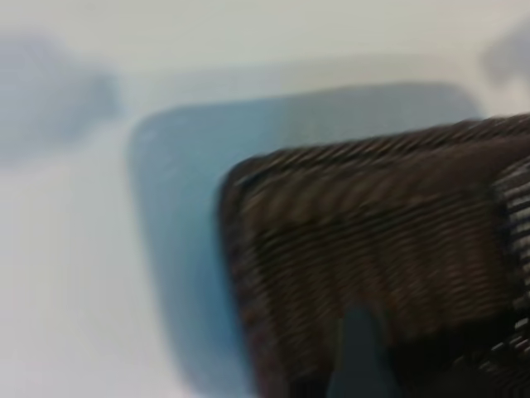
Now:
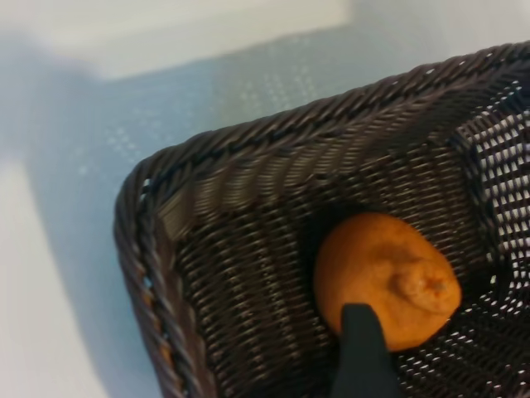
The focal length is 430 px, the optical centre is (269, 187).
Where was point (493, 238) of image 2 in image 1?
[521, 287]
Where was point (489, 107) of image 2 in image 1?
[526, 165]
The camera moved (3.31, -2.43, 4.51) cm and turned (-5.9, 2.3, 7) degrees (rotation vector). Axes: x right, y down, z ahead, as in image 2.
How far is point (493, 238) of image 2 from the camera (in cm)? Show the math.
Same point in image 1: (521, 287)
Lens distortion: small
With the camera's turn undone = (521, 287) rotated by (5.9, -2.3, -7) degrees = (502, 211)
Shift in y = 211 - 238 = -27 px
Pixels from centre = 211 - 187 = 24 px
Depth = (focal length · move down - pixels from centre · move ahead) / shift = (430 · (-2.43) - 24 · 4.51) / (-27) = (-1044.9 - 108.24) / (-27) = -1153.14 / (-27) = 42.7 cm
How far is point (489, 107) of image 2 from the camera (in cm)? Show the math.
Same point in image 1: (526, 165)
Lens distortion: small
With the camera's turn undone = (526, 165) rotated by (5.9, -2.3, -7) degrees = (499, 91)
Shift in y = 91 - 107 = -16 px
Pixels from centre = 91 - 187 = -96 px
Depth = (focal length · move down - pixels from centre · move ahead) / shift = (430 · (-2.43) - (-96) · 4.51) / (-16) = (-1044.9 - (-432.96)) / (-16) = -611.94 / (-16) = 38.2 cm
